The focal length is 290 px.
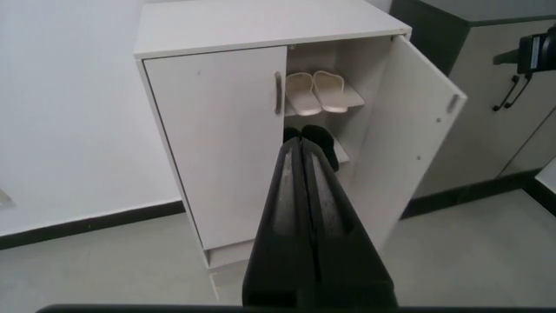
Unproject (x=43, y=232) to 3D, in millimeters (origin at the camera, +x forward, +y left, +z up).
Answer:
(1001, 821, -257)

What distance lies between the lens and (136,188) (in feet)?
3.250

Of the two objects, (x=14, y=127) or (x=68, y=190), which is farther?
(x=68, y=190)

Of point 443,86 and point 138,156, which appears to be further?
point 138,156

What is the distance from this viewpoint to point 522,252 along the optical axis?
109.3cm

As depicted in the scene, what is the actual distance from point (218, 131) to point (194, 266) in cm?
61.9

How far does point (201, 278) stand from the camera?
95.9 centimetres

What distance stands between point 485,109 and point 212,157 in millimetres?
756

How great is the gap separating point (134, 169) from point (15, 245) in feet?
1.764

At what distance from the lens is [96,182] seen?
3.041 feet

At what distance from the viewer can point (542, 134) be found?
1020 millimetres

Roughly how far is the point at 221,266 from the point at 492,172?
42.68 inches

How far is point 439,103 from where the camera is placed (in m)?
0.507

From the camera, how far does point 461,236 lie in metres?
1.119

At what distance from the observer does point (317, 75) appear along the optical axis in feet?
2.439

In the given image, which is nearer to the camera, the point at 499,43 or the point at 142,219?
the point at 499,43

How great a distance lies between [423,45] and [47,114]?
969 millimetres

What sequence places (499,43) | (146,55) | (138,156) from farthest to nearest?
(138,156), (499,43), (146,55)

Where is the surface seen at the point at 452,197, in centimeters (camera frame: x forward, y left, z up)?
(117.1, -72.5, -15.7)

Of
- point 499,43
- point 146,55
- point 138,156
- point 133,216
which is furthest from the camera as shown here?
point 133,216

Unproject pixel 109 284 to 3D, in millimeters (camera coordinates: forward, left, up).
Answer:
(934, 552, -412)

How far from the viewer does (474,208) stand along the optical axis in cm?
121.0

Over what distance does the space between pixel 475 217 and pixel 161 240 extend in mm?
1263
